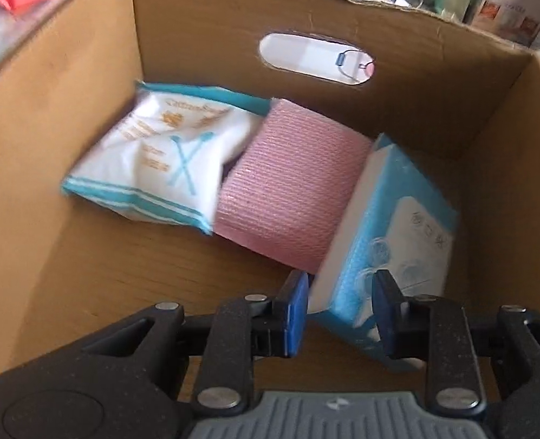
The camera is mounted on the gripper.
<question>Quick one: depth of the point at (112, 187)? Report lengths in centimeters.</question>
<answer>I'd estimate 21.4 cm.</answer>
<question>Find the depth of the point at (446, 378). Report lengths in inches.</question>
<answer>It's 2.4 in away.</answer>
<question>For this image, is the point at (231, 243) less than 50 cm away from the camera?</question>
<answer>yes</answer>
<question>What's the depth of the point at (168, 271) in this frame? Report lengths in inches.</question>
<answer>About 8.6 in.</answer>
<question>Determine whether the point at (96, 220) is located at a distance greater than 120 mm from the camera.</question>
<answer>yes</answer>
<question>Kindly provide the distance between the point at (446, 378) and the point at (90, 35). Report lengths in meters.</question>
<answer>It comes to 0.241 m.</answer>
